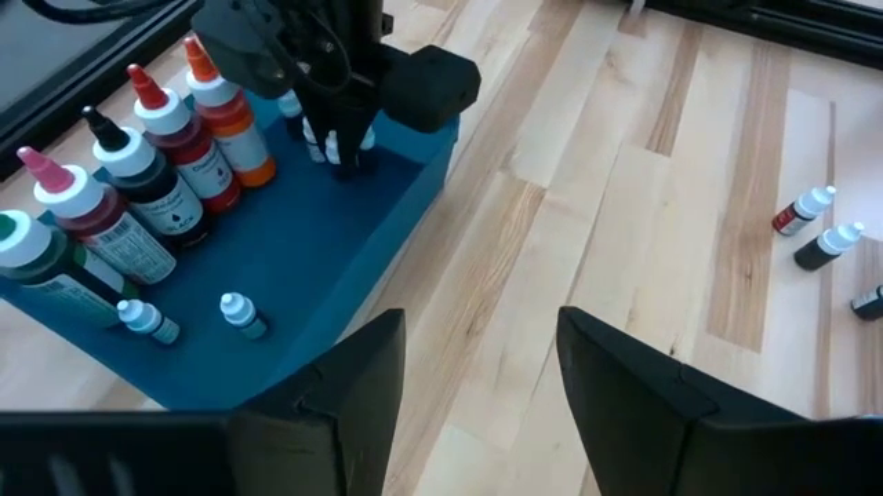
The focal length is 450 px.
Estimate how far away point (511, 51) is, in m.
0.457
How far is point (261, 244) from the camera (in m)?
0.336
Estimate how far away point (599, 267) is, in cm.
33.3
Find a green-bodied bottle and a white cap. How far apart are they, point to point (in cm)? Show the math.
Green-bodied bottle: pixel (47, 262), depth ≈ 23.3 cm
White cap: pixel (25, 243), depth ≈ 22.5 cm
Offset in the image plane ≈ 1.1 cm
Depth offset = 23.3 - 22.5 = 0.8 cm
Straight-line distance = √(offset in the image plane² + depth offset²) = √(1.1² + 0.8²) = 1.4 cm
